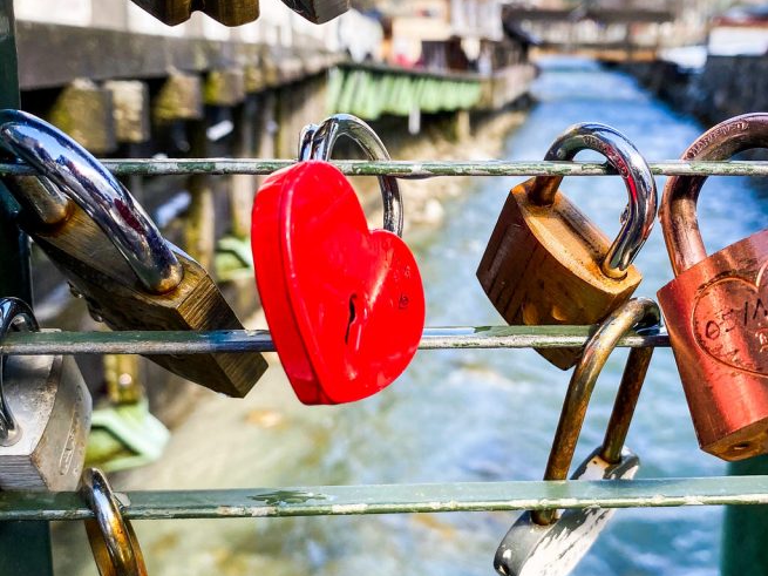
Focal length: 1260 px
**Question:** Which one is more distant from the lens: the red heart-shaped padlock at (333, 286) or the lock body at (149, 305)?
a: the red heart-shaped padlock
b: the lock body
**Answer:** b

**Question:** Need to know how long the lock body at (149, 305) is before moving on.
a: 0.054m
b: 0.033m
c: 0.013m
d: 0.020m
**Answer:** a

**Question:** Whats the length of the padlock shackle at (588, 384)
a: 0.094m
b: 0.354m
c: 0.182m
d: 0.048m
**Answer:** d

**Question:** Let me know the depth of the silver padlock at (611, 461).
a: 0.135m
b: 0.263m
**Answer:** b

